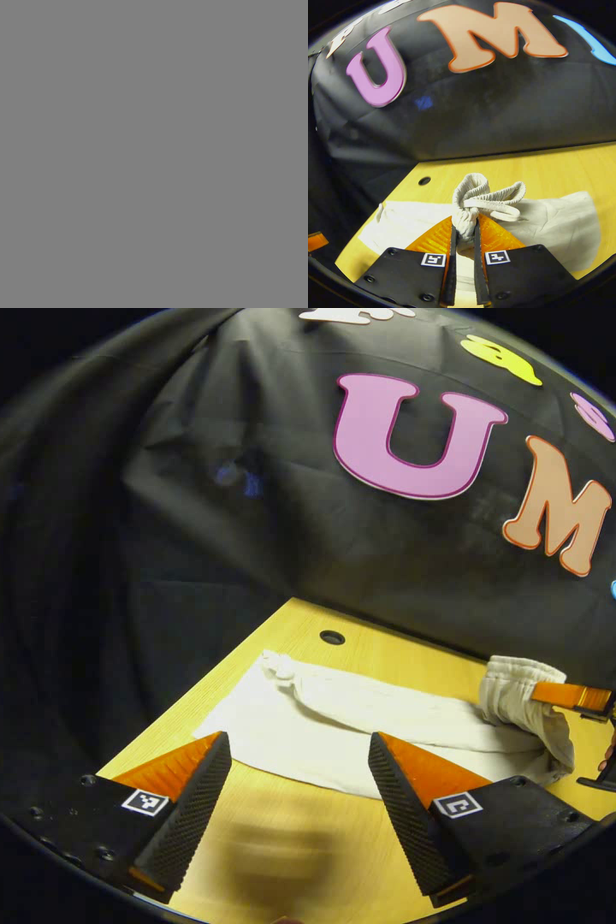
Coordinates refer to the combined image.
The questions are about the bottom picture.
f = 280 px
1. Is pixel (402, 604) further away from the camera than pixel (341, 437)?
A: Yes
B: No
A
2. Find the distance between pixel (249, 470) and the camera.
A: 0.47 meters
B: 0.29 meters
A
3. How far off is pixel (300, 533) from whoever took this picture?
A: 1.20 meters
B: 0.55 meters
B
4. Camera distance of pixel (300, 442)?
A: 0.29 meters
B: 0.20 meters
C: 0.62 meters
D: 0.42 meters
D
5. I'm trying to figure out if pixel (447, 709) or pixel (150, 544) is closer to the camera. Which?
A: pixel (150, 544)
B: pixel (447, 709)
B
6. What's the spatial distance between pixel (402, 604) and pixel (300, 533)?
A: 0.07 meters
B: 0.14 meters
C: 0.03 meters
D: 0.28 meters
D
